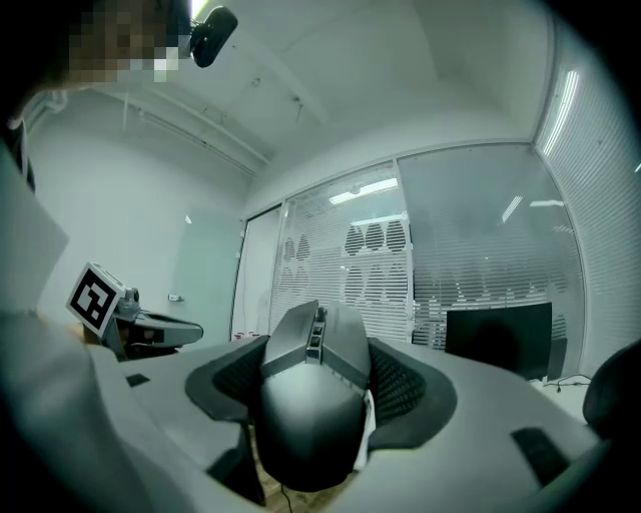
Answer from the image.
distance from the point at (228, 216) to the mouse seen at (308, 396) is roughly 2.47 meters
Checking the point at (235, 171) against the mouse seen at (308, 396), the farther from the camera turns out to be the point at (235, 171).
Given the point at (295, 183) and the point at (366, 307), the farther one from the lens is the point at (295, 183).
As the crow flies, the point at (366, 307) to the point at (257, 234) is 1.70 meters.
